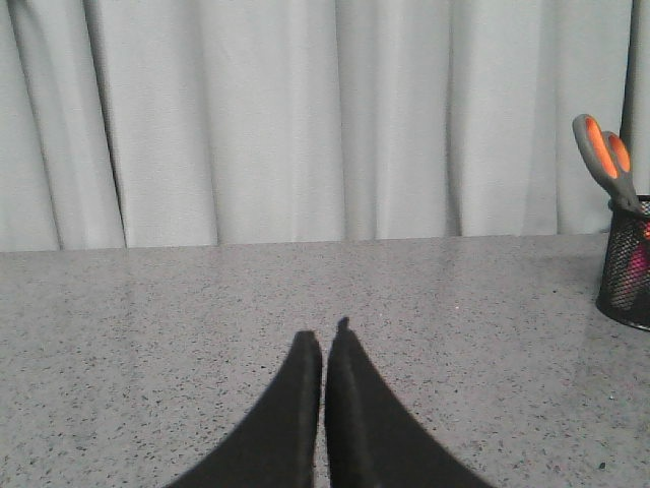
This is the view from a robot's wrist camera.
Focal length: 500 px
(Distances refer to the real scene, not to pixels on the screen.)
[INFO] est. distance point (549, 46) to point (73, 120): 54.2 cm
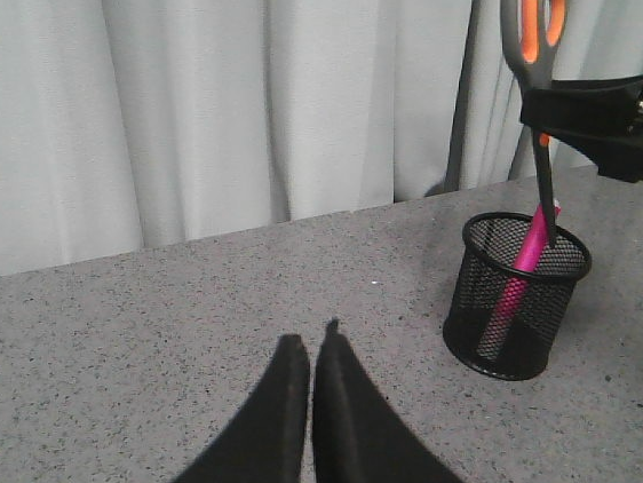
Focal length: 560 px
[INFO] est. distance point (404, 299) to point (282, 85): 22.9 cm
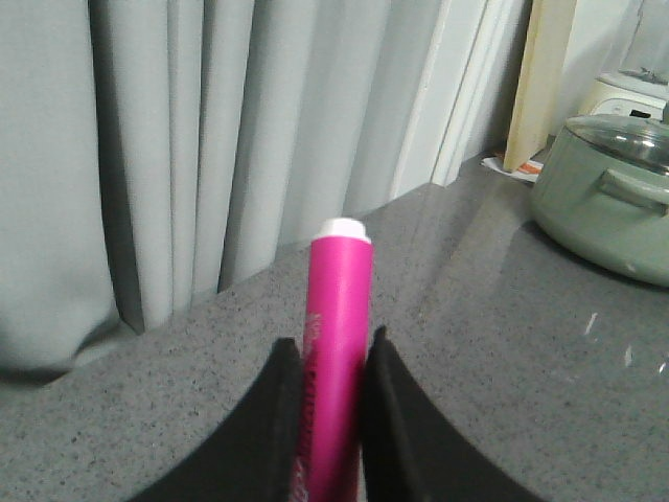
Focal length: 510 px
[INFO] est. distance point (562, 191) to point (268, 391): 59.0 cm
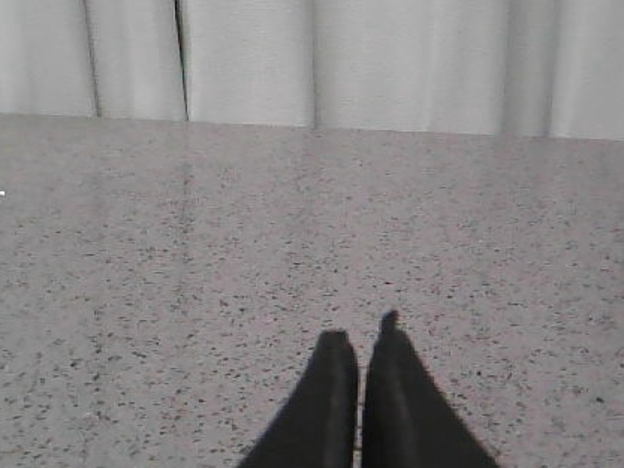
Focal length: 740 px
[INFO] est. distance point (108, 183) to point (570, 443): 33.0 cm
